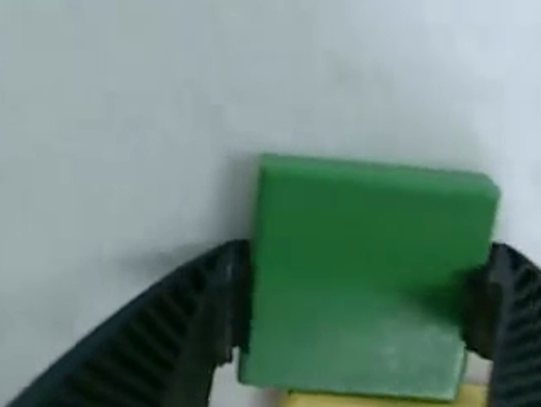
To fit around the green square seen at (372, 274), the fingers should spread 3.3 centimetres.
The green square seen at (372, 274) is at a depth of 12.6 centimetres.
